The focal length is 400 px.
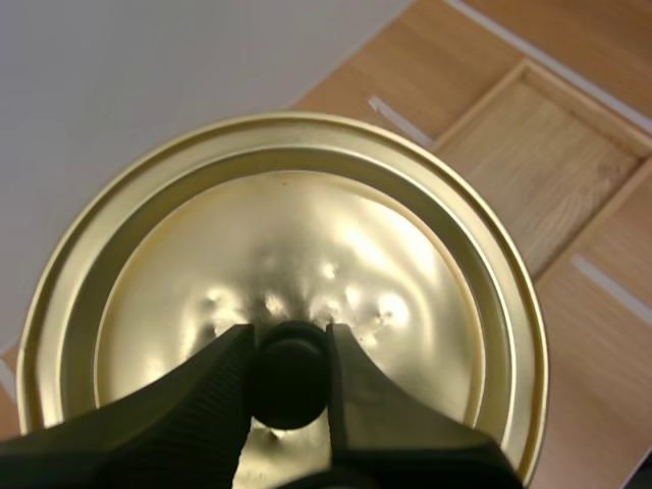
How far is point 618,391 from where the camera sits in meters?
0.350

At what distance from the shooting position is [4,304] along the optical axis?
1.215ft

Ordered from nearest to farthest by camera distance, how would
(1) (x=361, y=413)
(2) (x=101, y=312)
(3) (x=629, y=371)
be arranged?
(1) (x=361, y=413), (2) (x=101, y=312), (3) (x=629, y=371)

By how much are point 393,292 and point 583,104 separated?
1.490 ft

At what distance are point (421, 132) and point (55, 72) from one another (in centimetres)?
38.5

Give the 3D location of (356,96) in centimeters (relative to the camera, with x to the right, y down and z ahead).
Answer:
(3.3, -18.4, 51.3)

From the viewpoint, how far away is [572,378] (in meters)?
0.359

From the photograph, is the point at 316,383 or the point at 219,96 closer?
the point at 316,383

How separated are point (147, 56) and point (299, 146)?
33.5 centimetres

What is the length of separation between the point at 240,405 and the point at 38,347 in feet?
0.280

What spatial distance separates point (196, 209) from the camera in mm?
157

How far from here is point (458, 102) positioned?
49.1cm

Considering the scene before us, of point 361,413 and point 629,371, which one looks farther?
point 629,371

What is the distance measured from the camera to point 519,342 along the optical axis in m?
0.147

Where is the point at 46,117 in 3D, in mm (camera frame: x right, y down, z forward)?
(-270, -115, 373)

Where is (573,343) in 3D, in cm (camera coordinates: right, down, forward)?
(22.7, 9.9, 37.0)

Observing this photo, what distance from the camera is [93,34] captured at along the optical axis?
376 mm

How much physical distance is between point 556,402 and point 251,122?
0.362 metres

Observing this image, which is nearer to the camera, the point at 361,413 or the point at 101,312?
the point at 361,413

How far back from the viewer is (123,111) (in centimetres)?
39.9

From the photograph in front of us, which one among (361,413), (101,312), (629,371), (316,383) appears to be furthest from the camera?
(629,371)

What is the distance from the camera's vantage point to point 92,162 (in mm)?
397

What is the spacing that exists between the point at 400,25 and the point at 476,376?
0.532 meters
